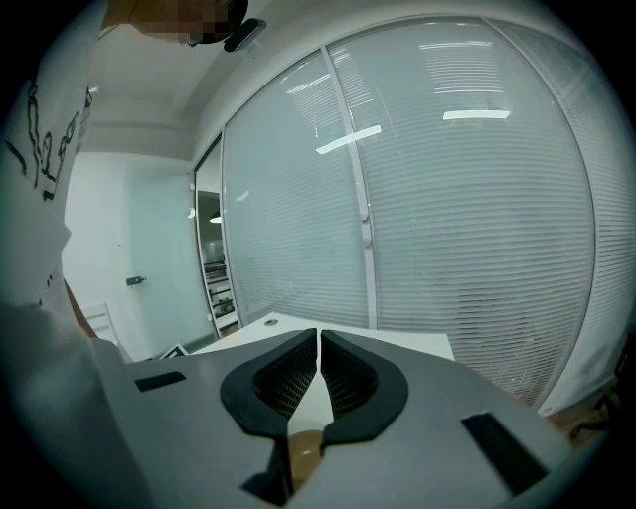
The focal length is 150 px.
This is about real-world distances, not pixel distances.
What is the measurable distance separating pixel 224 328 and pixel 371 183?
2480mm

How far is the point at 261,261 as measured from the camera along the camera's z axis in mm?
872

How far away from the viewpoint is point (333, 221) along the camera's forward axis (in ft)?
2.053

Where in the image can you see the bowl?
[303, 454]

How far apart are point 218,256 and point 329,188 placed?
9.321 feet

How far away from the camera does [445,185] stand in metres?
0.387

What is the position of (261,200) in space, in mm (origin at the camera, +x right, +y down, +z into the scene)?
(-336, -310, 825)

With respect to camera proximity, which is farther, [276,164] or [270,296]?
[270,296]

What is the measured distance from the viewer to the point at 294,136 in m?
0.674

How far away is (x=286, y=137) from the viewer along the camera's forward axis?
27.53 inches

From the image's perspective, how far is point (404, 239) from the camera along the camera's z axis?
0.483m

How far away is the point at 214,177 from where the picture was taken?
5.552 feet

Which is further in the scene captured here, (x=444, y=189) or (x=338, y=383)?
(x=444, y=189)

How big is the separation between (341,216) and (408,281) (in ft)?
1.197

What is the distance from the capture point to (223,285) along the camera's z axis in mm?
2077

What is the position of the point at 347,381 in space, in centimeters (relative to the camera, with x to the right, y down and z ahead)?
(1.7, 7.7, 7.2)

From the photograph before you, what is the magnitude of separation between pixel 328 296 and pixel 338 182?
50.8 cm

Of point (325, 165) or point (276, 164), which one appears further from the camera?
point (276, 164)
